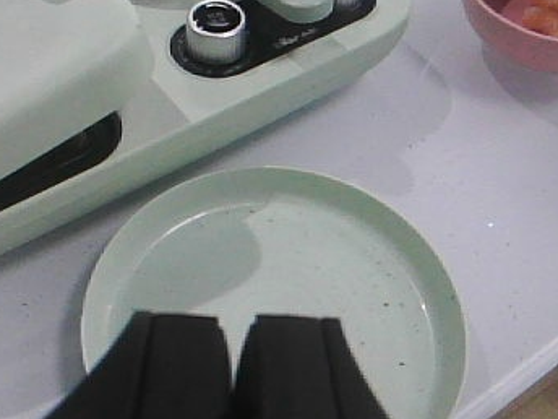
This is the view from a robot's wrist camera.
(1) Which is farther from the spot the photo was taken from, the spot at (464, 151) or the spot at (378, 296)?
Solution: The spot at (464, 151).
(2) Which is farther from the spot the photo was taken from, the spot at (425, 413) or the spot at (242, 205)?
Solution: The spot at (242, 205).
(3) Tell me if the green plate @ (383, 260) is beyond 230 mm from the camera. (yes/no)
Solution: yes
